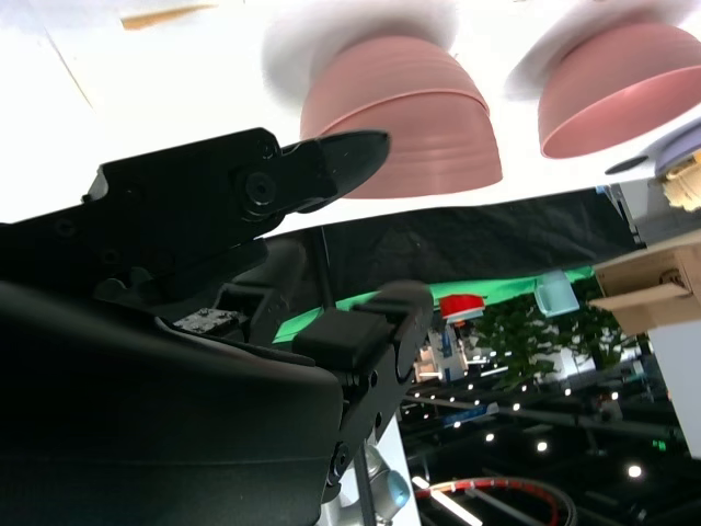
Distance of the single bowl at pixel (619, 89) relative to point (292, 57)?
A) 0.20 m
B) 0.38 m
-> A
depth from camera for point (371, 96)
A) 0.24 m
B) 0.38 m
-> A
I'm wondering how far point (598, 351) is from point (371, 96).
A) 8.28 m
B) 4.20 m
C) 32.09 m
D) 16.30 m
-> B
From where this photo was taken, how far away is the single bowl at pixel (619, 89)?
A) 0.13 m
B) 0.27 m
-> B
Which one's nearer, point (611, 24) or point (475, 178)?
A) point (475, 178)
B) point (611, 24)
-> A
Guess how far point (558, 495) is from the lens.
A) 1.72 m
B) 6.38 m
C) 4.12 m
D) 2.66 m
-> C
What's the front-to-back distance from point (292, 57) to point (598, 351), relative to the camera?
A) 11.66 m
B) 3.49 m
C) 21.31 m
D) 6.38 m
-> B
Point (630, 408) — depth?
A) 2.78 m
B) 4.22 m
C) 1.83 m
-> B
